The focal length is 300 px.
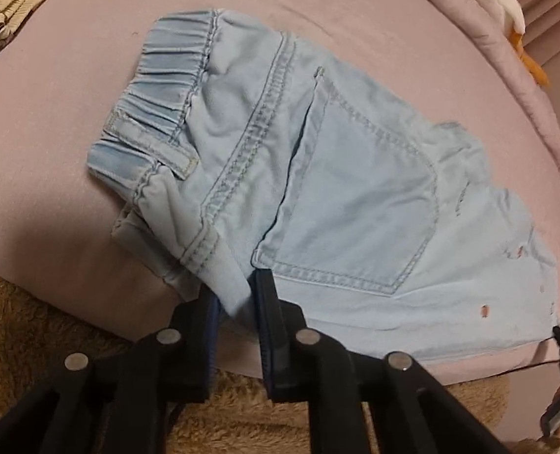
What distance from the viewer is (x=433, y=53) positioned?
1.128 ft

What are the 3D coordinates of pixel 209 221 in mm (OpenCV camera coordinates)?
(-29, -2, 123)

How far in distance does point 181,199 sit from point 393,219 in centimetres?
12.6

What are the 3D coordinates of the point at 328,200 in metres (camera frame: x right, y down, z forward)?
(0.026, -0.014, 0.156)

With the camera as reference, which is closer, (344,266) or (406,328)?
(344,266)

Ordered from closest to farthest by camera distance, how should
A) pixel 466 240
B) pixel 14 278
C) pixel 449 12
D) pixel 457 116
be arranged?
pixel 14 278 < pixel 466 240 < pixel 457 116 < pixel 449 12

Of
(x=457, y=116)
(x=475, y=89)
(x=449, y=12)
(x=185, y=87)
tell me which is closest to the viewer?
(x=185, y=87)

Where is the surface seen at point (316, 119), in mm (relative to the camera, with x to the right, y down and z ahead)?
(21, -58, 154)

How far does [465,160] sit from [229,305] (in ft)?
0.765

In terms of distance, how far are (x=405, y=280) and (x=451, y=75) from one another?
34.3 centimetres

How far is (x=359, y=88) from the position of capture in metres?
0.178

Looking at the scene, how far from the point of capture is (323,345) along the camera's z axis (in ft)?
0.249

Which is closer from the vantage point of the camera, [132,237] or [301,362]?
[301,362]

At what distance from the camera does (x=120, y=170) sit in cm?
10.9

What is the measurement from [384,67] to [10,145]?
0.993 ft

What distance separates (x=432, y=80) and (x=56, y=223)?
0.394 meters

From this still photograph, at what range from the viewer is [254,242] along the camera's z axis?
136 mm

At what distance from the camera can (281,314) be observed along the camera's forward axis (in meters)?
0.093

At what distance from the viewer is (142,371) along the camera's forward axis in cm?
6.0

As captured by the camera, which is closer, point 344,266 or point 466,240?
point 344,266

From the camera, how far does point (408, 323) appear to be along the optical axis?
18.9 centimetres

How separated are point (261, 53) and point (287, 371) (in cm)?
14.6

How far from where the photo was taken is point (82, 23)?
0.409 feet
